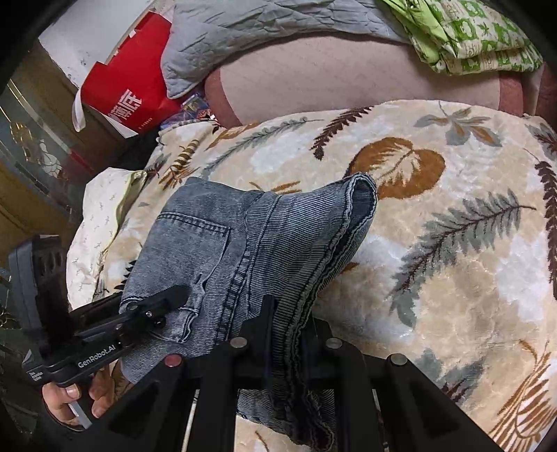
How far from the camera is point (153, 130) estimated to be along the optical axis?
1.816 ft

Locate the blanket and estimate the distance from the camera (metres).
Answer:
(452, 278), 0.147 metres

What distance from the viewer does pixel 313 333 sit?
0.09 metres

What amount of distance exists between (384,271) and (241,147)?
338 mm

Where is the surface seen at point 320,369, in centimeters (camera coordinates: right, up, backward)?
(1.4, -4.6, -6.8)

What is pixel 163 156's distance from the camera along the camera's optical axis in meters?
0.52

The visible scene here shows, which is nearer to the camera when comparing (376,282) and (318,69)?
(376,282)

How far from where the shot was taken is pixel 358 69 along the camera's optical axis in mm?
281

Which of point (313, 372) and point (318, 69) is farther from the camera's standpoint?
point (318, 69)

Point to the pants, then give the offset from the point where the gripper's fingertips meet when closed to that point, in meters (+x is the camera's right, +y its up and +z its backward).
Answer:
(216, 250), offset (-0.055, 0.031, -0.041)

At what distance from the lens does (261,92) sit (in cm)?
38.8

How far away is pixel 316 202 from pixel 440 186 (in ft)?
0.58

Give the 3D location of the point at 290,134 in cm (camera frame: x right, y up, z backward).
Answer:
(1.4, 19.5, -34.3)

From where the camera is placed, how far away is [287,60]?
315 mm

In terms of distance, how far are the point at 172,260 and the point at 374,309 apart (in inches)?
7.22

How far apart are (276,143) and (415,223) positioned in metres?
0.26

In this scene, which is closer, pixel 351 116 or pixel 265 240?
pixel 265 240

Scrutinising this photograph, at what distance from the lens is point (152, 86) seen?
38.5 centimetres

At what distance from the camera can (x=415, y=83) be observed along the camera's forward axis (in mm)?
255
